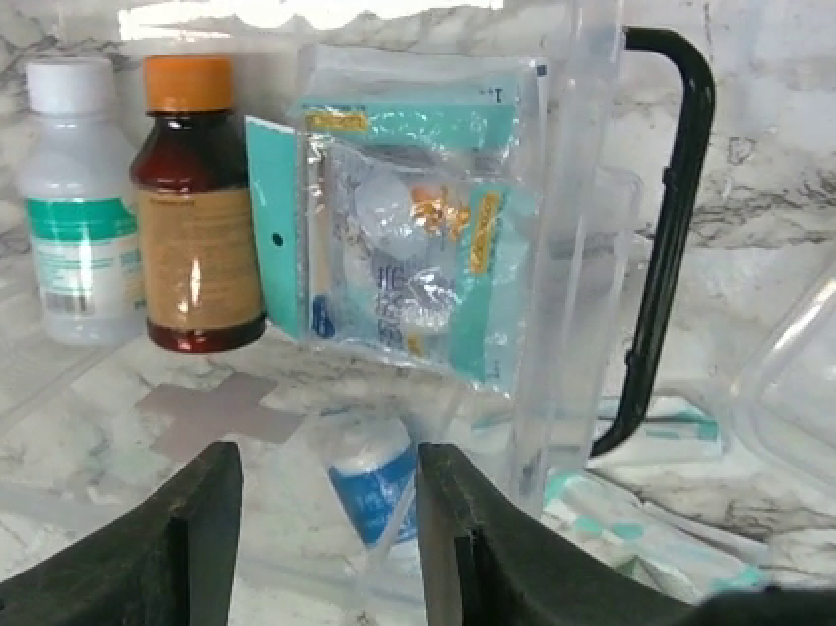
Which of the white bottle at pixel 72,183 or the brown bottle at pixel 205,298 could be slid left, as the camera sees it, without getting any closer to the other? Return JSON.
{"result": "the white bottle"}

Someone told to hand over the right one of the brown bottle at pixel 205,298 and the white bottle at pixel 72,183, as seen in this photo, gives the brown bottle at pixel 205,298. Was that wrong? Return JSON.
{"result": "no"}

